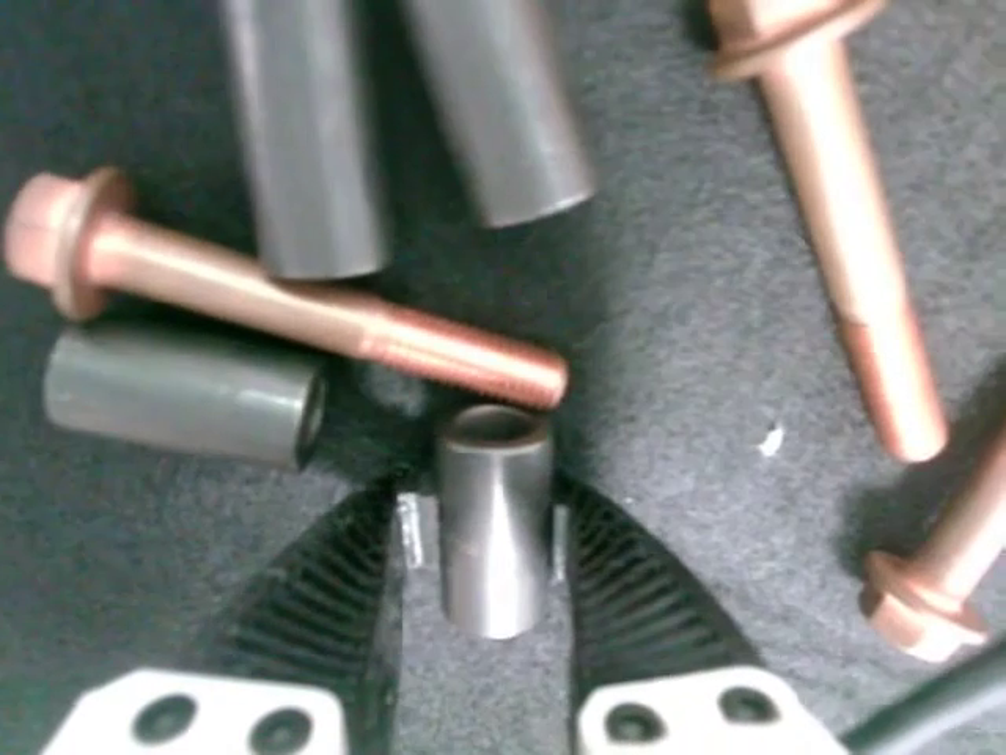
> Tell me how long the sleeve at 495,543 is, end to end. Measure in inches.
1.6 inches.
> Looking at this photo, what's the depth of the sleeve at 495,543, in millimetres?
118 millimetres.
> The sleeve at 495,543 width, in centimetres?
1.9 centimetres.
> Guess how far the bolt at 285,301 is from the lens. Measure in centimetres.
11.9 centimetres.
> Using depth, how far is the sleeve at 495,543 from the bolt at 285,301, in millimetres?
53 millimetres.
